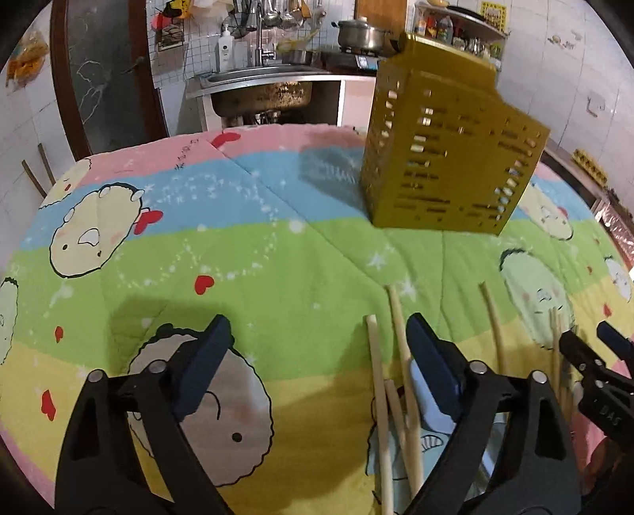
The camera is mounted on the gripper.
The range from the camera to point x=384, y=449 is 94 millimetres.
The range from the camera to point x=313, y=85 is 962 millimetres.
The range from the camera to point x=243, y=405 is 108 millimetres.
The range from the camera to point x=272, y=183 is 225 millimetres.
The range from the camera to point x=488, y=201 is 180 millimetres.
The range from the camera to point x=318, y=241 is 183 millimetres.
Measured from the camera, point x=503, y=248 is 192 millimetres away.
